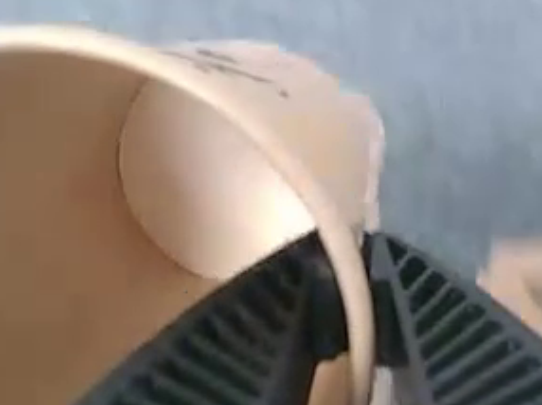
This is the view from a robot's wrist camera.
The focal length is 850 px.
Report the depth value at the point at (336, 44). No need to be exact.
Depth: 47 cm.
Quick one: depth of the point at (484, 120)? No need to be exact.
I'd say 44 cm.
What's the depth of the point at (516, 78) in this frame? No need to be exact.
Estimated at 45 cm.
